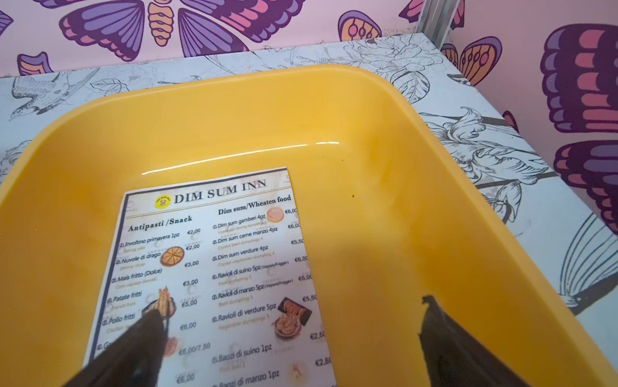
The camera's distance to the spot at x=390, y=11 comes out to 15.4 inches.
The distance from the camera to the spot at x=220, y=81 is 7.6 inches.
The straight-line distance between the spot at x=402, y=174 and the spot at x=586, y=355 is 4.3 inches.
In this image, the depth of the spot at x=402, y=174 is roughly 7.2 inches.
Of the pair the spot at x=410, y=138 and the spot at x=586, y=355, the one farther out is the spot at x=410, y=138.
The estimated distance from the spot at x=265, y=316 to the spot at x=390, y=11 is 16.9 inches.
